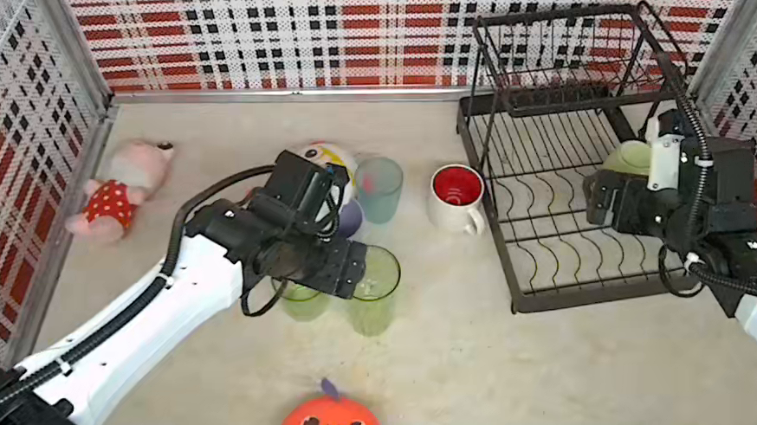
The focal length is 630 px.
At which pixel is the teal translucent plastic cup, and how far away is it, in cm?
(378, 183), 103.4 cm
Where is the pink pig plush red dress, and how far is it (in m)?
(113, 200), 1.005 m
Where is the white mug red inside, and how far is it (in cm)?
(456, 190), 106.4 cm
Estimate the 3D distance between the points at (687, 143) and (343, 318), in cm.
53.5
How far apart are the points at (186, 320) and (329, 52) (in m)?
0.796
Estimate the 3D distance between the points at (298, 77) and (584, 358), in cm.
73.5
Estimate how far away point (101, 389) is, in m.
0.440
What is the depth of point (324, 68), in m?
1.270
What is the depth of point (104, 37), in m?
1.168
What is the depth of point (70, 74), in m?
1.167
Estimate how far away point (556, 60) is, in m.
1.243
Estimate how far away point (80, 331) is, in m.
0.467
